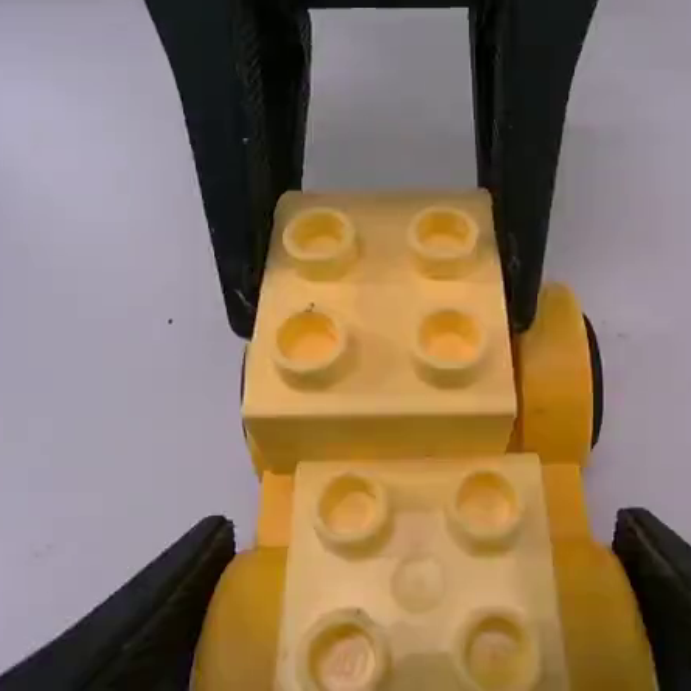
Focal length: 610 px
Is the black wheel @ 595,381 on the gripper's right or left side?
Right for the black wheel @ 595,381.
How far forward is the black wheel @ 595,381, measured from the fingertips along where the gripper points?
Something like 0.8 in.
